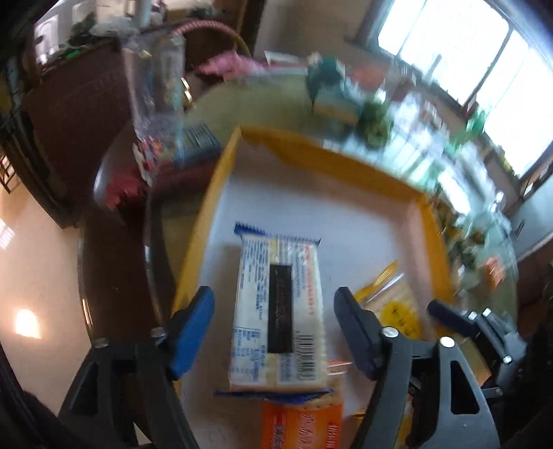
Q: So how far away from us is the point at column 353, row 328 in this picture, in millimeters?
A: 80 millimeters
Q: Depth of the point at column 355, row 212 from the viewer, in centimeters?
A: 20.8 centimeters
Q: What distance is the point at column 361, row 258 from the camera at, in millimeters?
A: 186 millimeters
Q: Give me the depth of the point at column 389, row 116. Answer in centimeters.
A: 31.5 centimeters
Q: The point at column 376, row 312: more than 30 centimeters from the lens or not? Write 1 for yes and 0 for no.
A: 0
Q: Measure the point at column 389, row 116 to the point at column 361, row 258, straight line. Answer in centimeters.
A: 30.8 centimeters
